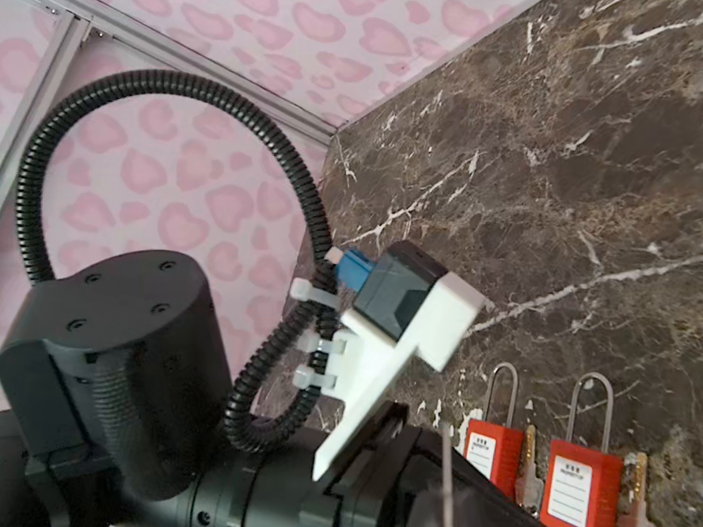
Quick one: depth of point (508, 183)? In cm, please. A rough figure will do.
46 cm
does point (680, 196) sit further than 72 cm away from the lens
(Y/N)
N
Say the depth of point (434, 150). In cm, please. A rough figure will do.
59 cm
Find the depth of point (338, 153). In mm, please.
869 mm
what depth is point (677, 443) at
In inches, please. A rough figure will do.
10 in
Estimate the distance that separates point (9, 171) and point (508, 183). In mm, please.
648 mm
